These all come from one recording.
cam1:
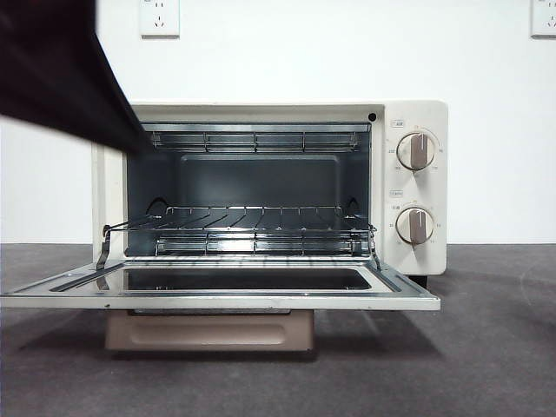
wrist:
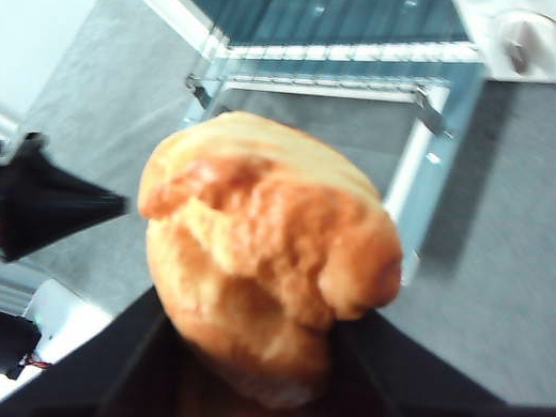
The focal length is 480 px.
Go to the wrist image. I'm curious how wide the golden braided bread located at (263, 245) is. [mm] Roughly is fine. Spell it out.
Forty-seven millimetres
